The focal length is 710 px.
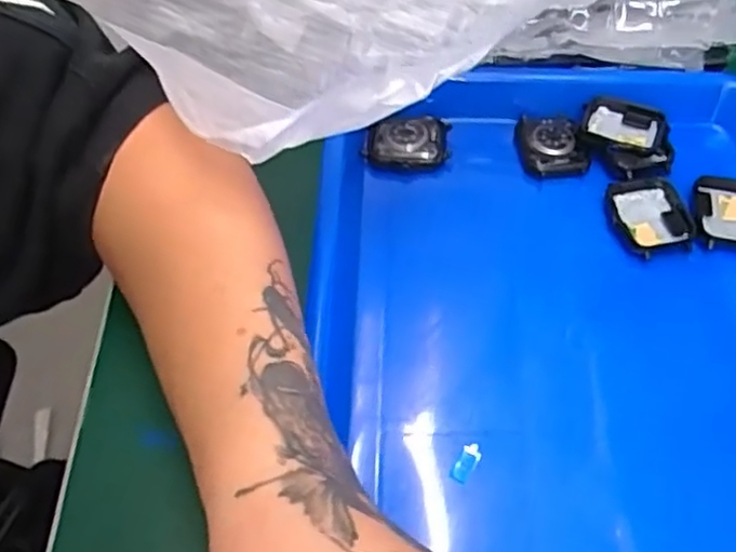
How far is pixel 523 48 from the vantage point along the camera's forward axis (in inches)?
15.56

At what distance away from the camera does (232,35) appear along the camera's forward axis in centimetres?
39.0

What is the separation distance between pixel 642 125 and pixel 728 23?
0.073 meters

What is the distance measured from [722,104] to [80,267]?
14.03 inches

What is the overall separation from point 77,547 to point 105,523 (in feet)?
0.043

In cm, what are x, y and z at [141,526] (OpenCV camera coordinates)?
(-8.7, 9.7, 28.2)

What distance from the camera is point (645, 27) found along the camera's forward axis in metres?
0.369

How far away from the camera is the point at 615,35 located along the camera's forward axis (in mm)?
379

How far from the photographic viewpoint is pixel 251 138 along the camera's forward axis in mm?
243

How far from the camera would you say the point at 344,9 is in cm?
37.8

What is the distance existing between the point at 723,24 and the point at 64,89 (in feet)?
1.096

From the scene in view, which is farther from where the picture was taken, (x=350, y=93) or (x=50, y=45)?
(x=50, y=45)

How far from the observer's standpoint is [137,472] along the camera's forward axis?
0.288m

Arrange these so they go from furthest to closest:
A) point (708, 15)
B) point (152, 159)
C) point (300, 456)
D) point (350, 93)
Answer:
point (708, 15)
point (152, 159)
point (350, 93)
point (300, 456)

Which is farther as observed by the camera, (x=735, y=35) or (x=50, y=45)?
(x=735, y=35)

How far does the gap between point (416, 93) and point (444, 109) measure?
0.608 ft

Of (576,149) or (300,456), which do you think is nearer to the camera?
(300,456)

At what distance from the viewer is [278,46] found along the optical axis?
393 millimetres

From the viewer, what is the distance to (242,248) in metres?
0.248

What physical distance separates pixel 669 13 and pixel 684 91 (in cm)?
4.6

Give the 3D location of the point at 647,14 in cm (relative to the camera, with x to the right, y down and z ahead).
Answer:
(15.1, -14.1, 37.3)

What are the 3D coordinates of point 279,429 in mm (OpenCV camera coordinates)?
(-22, 39, 185)

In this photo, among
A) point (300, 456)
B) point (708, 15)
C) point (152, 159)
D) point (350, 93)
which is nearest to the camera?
point (300, 456)
